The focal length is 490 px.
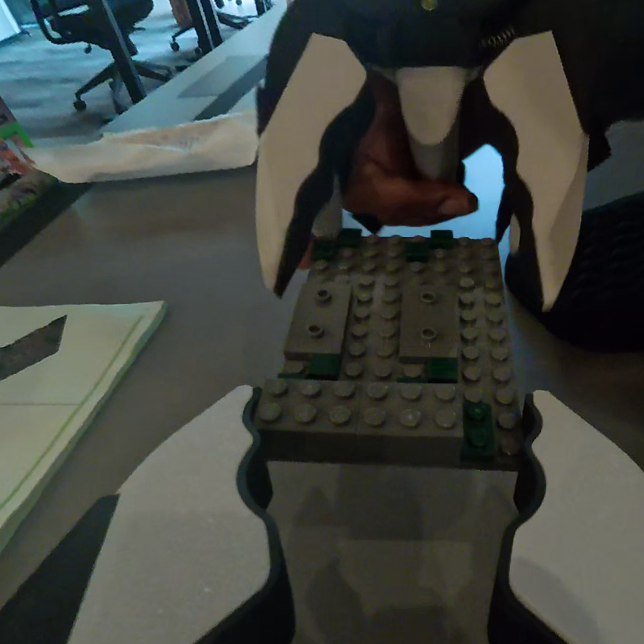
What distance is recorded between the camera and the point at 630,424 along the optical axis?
21.7 centimetres

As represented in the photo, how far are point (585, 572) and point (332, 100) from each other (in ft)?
0.56

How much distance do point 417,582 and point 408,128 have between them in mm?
189

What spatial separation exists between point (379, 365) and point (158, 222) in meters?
0.41

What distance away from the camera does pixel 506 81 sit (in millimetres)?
177

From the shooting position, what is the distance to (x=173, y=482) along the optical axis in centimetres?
9.2

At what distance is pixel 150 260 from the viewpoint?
17.55 inches

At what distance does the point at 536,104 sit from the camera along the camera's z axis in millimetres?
171

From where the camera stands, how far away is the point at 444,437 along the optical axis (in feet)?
0.34

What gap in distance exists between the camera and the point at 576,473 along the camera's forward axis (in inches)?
3.32

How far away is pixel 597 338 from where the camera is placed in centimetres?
25.8

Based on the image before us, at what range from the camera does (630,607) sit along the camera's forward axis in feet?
0.18

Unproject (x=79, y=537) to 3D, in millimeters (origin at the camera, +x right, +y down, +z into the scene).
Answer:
(-38, 36, 80)

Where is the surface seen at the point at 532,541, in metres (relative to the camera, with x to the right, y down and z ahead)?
(0.034, 0.036, 0.069)

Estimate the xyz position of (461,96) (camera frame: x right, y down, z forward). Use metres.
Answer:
(0.058, -0.085, 0.212)
